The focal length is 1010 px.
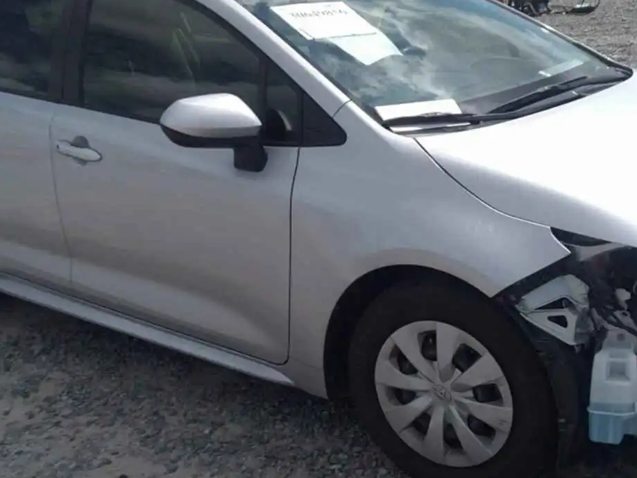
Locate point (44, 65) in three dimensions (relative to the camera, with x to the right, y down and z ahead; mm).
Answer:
(-1154, -729, 4312)

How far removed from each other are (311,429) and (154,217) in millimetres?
993

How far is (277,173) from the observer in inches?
135

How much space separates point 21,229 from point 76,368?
2.13 ft

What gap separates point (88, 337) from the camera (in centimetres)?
478

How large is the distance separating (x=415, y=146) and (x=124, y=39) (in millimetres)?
1472

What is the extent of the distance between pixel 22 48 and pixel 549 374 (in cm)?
276

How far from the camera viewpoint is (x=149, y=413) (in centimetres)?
402

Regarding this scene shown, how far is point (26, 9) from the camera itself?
14.7 ft

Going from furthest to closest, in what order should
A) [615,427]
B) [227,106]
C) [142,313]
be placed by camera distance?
[142,313], [227,106], [615,427]

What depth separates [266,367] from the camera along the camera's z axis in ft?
12.0

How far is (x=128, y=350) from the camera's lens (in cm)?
460

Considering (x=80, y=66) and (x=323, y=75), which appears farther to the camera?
(x=80, y=66)

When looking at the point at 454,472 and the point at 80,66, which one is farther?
the point at 80,66

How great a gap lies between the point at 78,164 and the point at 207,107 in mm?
880

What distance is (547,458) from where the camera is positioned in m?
3.03

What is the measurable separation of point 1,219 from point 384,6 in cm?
191

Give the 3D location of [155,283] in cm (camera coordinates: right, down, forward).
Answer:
(-63, 17, 391)

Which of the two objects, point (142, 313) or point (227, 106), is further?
point (142, 313)

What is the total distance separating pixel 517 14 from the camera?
454 cm

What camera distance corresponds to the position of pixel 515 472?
3.08m

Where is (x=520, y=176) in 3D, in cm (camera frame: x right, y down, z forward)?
(60, -19, 301)

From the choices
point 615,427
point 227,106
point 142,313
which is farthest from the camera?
point 142,313
